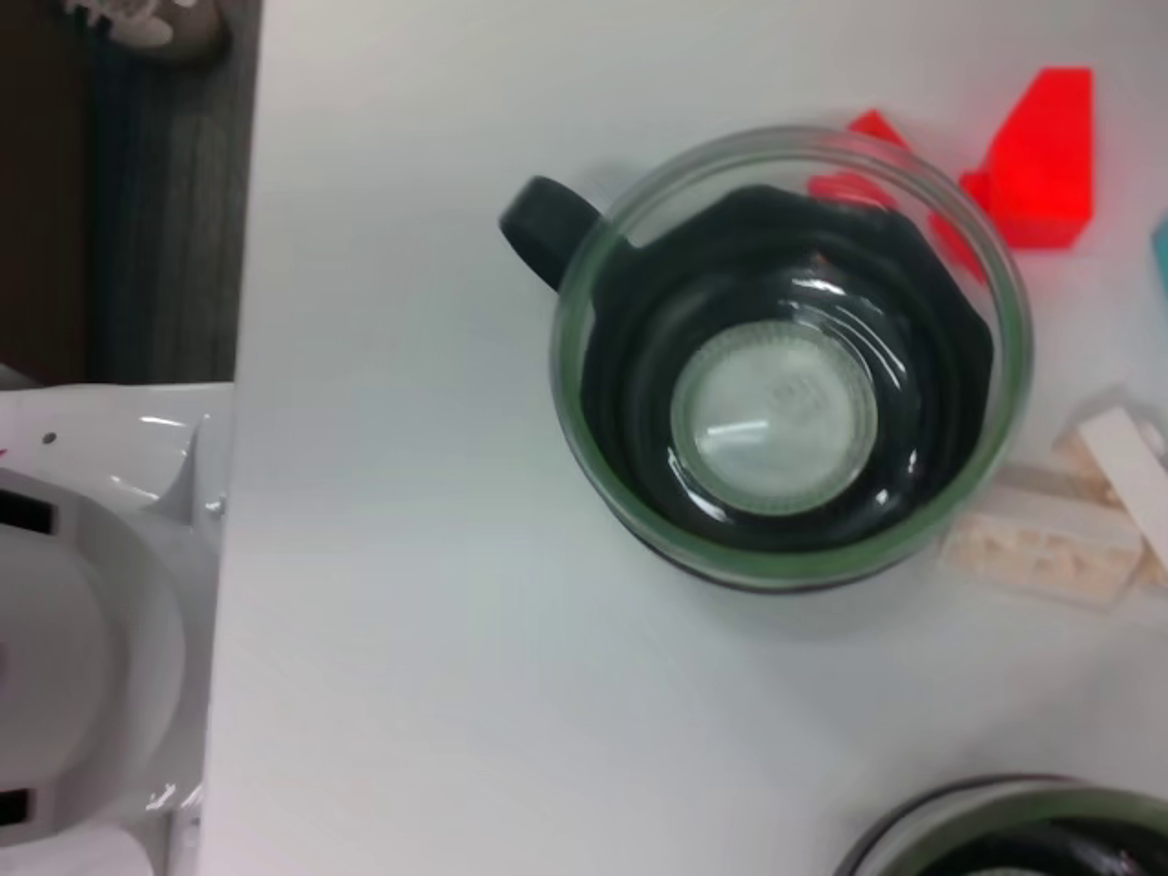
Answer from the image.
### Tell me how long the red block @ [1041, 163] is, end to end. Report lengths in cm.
3.3 cm

